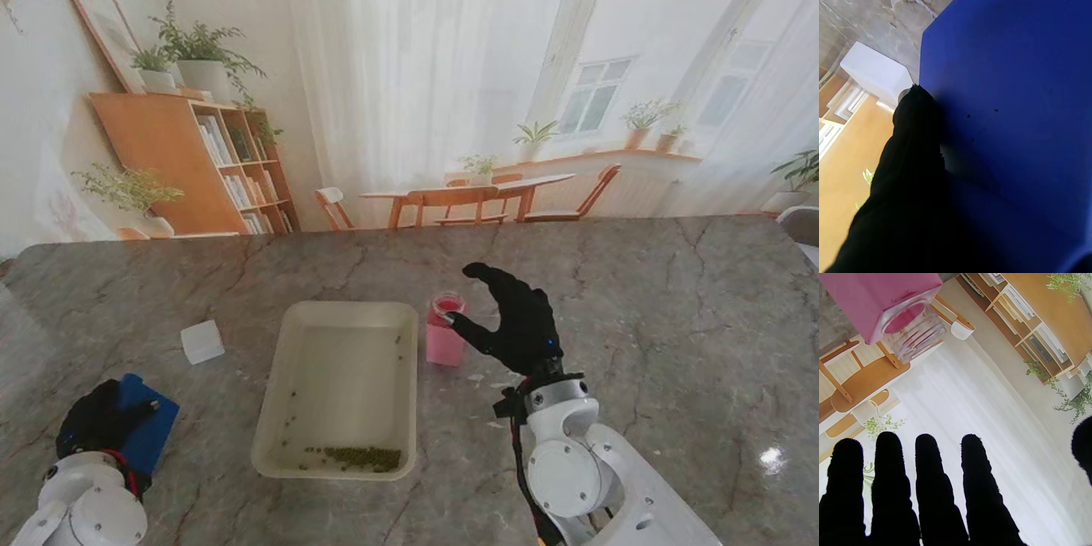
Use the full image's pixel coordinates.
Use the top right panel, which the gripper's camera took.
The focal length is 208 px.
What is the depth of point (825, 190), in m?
0.389
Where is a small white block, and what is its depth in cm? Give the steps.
Location: (874, 78)
Edge pixels: (848, 52), (901, 91)
Span in pixels = √((901 − 848)² + (91 − 52)²) = 66 px
True span ≈ 6.1 cm
Depth = focal length × true span ÷ span in pixels = 208 × 6.1 ÷ 66 = 19.2 cm
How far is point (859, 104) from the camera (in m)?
0.455
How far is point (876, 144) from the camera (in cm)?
45.4
